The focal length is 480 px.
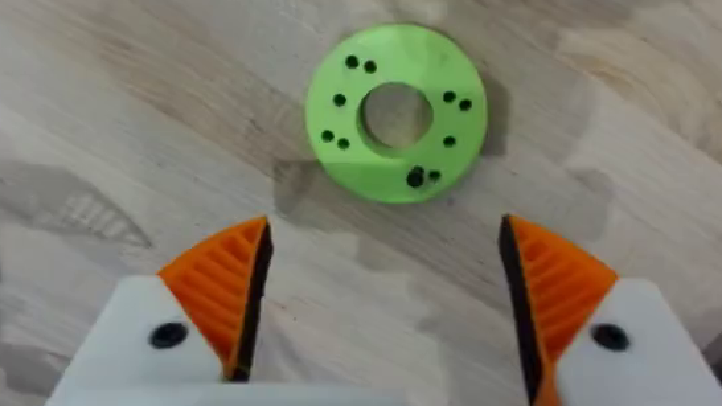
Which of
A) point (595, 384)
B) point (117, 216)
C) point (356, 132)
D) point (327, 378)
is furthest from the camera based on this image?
point (327, 378)

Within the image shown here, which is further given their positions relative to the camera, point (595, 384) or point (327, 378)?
point (327, 378)

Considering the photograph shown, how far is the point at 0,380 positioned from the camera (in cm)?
35.9

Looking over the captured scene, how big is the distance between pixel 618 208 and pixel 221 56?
225mm

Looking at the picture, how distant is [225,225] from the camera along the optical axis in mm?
289

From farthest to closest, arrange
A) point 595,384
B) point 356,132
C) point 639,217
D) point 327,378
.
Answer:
point 327,378 → point 639,217 → point 356,132 → point 595,384

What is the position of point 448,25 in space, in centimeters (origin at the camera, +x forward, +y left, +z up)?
(23.3, -4.3, 8.6)

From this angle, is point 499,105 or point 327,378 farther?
point 327,378

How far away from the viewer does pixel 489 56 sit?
236mm

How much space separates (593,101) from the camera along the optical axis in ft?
0.782

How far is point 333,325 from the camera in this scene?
30.9 cm

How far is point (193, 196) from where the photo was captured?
0.284m

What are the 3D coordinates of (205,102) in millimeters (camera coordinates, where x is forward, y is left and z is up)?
(261, 83, 54)

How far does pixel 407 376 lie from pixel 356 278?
8.1 centimetres

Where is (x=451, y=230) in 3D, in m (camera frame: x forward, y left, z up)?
(0.274, -0.052, -0.016)

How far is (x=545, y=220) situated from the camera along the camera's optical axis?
26.5 centimetres

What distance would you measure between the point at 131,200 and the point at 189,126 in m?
0.062

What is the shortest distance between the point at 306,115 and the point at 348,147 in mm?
33

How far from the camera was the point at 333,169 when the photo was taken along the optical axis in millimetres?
248

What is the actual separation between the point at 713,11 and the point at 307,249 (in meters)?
0.237

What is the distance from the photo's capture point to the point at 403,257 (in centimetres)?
28.4

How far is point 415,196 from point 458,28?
8.5 cm
